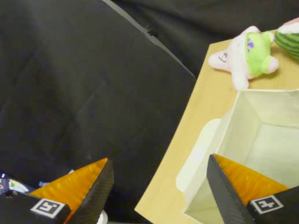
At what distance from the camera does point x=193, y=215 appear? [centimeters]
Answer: In camera coordinates, point x=193, y=215 has a depth of 28.9 cm.
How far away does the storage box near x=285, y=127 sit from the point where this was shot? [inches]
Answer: The camera sees the storage box near x=285, y=127 at a depth of 13.7 in.
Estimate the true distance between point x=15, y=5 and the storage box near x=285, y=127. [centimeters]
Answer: distance from point x=15, y=5 to the storage box near x=285, y=127 is roughly 112.9 cm
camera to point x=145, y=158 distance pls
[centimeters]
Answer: The distance from the camera to point x=145, y=158 is 105.4 cm.
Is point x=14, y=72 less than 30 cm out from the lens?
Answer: No.
